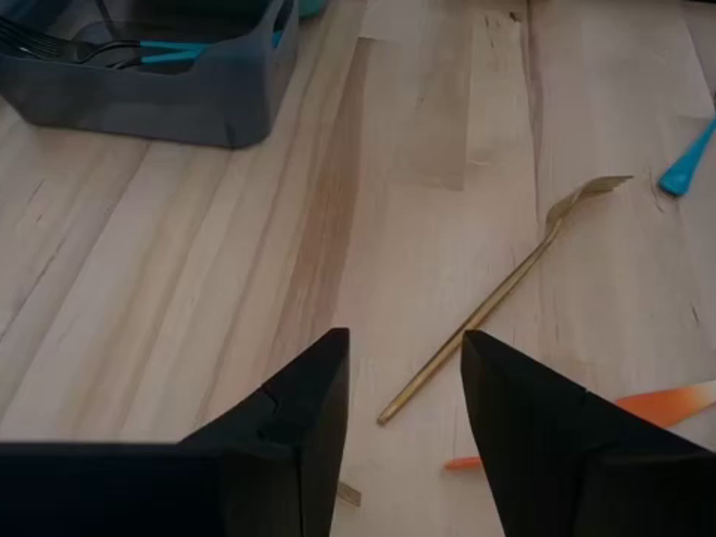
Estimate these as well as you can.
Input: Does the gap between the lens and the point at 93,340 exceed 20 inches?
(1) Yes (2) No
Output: 2
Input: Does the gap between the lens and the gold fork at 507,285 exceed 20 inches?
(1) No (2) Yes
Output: 1
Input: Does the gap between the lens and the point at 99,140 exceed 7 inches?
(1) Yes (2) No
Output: 1
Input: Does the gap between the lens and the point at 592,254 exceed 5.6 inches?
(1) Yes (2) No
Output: 1
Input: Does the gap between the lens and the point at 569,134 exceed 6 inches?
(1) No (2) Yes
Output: 2
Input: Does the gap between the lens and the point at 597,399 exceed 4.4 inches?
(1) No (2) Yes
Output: 1
